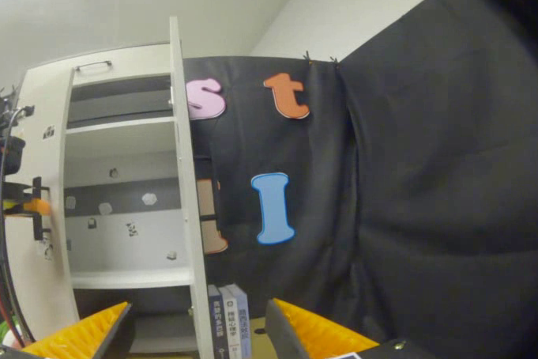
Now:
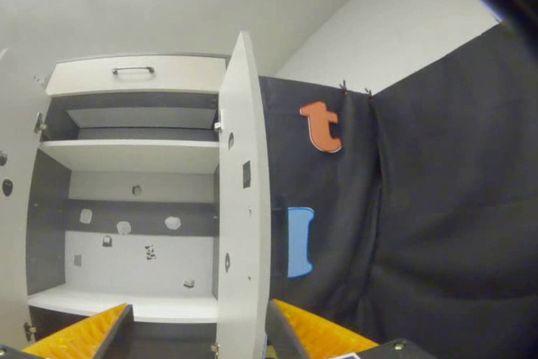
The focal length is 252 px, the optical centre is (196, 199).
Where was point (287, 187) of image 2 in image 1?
[260, 155]
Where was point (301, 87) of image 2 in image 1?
[264, 62]
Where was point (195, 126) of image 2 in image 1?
[158, 109]
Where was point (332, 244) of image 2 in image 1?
[312, 208]
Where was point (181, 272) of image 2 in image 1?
[162, 245]
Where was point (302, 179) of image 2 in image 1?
[273, 147]
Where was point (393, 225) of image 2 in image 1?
[372, 184]
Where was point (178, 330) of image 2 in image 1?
[171, 304]
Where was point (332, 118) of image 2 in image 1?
[297, 86]
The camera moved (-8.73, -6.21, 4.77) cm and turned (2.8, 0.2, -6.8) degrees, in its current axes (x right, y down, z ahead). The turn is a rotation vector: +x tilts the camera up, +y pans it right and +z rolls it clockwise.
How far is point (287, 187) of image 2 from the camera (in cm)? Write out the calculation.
Same point in image 1: (260, 155)
Lens distortion: too large to triangulate
Depth ≈ 88.2 cm
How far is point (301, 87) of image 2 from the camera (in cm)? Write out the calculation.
Same point in image 1: (264, 62)
Lens distortion: too large to triangulate
Depth ≈ 97.1 cm
